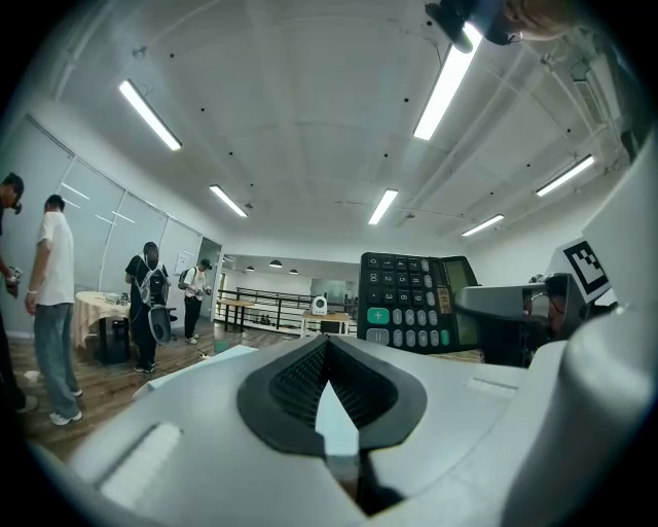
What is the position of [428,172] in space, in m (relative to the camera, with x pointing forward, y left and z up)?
(2.575, -1.963, 1.789)

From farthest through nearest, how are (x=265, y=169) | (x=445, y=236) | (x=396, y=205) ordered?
(x=445, y=236) > (x=396, y=205) > (x=265, y=169)

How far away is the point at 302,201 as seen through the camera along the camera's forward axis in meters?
4.11

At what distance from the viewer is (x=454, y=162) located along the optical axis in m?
2.07

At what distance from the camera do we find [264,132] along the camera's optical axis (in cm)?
207.7

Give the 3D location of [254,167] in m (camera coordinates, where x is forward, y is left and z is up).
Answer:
(2.887, 1.655, 2.049)

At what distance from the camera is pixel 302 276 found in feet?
22.09

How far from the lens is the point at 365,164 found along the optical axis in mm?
2702

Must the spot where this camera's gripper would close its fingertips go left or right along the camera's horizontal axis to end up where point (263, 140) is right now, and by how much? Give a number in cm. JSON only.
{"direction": "left", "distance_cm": 120.3}

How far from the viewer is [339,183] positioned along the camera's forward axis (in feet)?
10.96

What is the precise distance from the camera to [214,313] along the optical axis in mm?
3945

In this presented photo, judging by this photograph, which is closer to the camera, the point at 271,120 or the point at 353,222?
the point at 271,120

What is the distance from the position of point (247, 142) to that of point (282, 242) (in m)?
2.82

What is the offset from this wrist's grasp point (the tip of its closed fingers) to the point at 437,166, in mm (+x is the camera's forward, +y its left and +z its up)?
(2258, -2049, 1885)

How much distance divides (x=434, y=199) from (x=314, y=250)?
3.48m

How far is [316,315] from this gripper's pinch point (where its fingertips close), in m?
3.26

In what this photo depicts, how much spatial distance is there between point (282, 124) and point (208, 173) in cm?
229.6

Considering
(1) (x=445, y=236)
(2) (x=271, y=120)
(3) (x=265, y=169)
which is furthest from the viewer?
(1) (x=445, y=236)

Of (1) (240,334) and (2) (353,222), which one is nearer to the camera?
(1) (240,334)

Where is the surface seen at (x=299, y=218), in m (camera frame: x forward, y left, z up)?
(4.707, 0.962, 1.331)

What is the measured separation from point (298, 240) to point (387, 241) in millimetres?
2693

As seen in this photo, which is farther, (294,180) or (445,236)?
(445,236)

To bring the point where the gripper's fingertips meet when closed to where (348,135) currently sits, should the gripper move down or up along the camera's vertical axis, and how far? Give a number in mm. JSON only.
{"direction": "up", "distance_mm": 2119}

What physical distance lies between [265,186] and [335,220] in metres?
2.25

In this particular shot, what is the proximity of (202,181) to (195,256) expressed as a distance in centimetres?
188.1

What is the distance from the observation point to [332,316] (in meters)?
3.39

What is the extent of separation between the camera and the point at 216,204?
3.60 m
